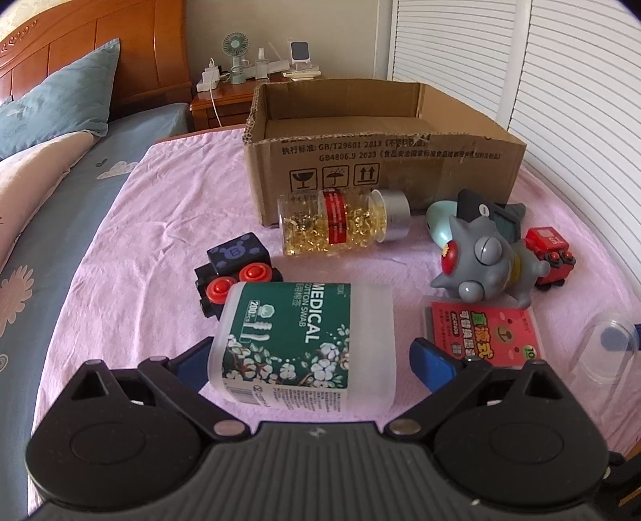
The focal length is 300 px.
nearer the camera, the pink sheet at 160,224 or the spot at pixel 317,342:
the spot at pixel 317,342
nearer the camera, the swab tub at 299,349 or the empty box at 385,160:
the swab tub
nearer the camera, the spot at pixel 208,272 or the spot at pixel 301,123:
the spot at pixel 208,272
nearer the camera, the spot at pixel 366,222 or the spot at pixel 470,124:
the spot at pixel 366,222
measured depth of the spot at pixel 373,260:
22 centimeters
